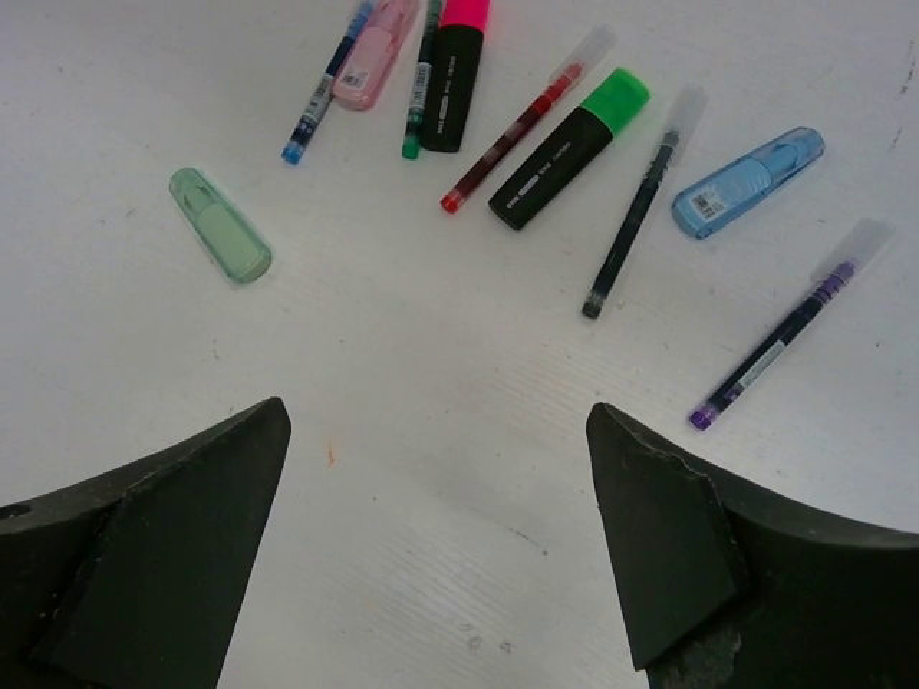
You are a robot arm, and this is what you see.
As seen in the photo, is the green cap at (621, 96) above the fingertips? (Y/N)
Y
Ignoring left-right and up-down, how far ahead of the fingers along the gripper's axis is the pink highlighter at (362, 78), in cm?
About 25.0cm
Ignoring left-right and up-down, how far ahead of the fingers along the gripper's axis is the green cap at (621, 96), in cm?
About 21.7cm
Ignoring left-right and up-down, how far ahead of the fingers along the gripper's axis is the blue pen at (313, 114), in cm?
About 23.9cm
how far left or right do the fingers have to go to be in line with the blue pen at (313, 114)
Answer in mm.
83mm to the left
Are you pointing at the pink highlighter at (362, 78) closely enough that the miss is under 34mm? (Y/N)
N
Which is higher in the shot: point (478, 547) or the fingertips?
The fingertips
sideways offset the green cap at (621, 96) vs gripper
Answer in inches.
3.6in to the right
